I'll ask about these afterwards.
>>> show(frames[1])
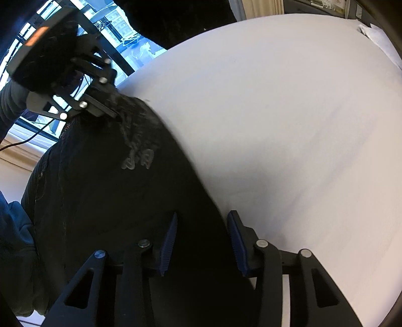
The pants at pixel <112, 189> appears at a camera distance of 13.7 cm.
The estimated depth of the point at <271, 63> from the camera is 13.3 cm.
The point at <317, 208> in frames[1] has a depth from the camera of 8.9 cm.
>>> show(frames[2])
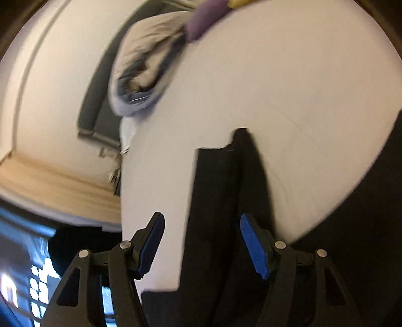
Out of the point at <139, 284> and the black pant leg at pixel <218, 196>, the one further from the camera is the point at <139, 284>.
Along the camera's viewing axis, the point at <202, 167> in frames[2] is 22.4 cm out.
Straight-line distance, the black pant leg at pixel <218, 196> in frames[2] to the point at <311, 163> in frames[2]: 11.3 cm.
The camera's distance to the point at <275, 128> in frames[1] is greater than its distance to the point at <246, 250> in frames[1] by 4.4 cm.
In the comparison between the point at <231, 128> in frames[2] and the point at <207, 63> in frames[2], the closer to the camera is the point at <231, 128> in frames[2].
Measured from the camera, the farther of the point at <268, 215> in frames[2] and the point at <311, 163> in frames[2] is the point at <268, 215> in frames[2].
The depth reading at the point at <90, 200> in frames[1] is 14.3 cm.
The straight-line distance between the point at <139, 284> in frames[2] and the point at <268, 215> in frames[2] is 43.1 cm.
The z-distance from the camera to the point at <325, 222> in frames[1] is 8.5 cm.
